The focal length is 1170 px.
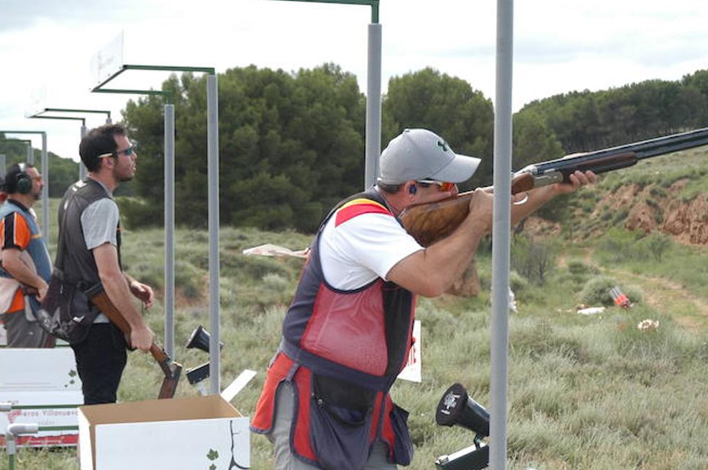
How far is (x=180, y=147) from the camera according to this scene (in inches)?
1035

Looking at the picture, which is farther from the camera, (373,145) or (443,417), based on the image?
(373,145)

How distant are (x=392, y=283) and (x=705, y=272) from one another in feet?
101

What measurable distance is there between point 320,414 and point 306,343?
21cm

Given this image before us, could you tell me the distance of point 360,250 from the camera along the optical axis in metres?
3.17

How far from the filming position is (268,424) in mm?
3496

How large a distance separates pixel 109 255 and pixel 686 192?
38962 millimetres

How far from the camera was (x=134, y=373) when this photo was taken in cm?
1033

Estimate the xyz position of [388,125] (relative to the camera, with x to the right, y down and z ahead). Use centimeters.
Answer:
(70, -223, 2375)

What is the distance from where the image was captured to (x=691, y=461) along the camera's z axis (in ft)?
22.1

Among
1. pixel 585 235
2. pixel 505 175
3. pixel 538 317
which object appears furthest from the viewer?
pixel 585 235

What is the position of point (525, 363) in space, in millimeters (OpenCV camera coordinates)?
(1508, 1126, 10196)

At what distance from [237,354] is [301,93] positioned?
16.8m

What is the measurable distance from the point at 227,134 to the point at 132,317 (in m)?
21.6

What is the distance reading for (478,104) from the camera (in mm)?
23962

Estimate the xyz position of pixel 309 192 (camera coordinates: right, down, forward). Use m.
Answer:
(-1.06, -1.01, 27.68)

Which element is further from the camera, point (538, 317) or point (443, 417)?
point (538, 317)

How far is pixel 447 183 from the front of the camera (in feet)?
11.1

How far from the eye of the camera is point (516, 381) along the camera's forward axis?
9.47 metres

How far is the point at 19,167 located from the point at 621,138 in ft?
80.5

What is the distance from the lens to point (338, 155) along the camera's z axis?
27672 mm

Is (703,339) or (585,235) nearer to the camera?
(703,339)

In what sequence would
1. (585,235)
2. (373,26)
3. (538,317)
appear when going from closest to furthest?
(373,26) < (538,317) < (585,235)
